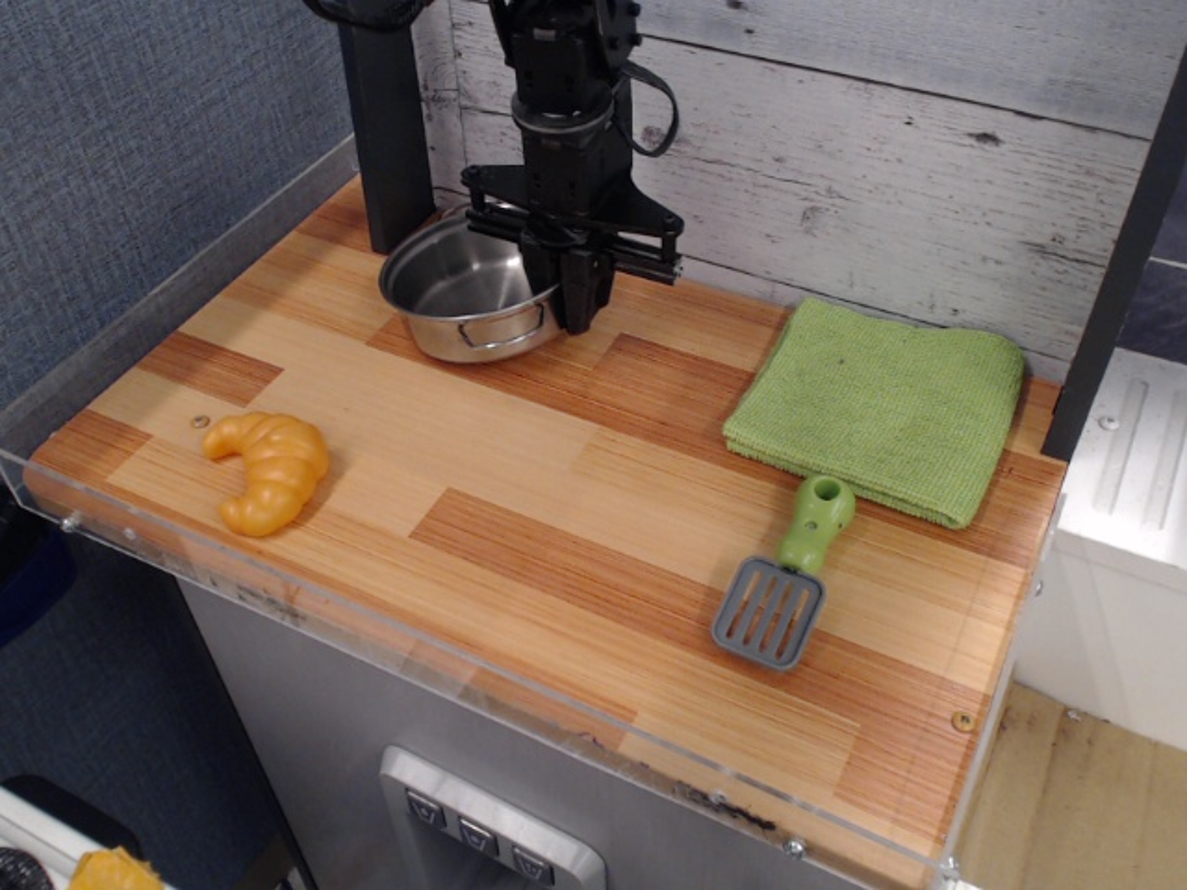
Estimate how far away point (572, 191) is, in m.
0.456
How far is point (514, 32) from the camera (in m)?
0.412
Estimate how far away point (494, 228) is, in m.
0.500
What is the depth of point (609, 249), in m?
0.479
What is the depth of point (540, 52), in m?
0.415
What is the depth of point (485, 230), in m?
0.503
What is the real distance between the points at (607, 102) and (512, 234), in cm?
8.2
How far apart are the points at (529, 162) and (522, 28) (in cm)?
5.7
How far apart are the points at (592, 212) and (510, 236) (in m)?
0.048
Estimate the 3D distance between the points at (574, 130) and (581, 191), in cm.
3.1
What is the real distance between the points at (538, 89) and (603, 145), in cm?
4.1
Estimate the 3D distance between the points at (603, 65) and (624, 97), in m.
0.037
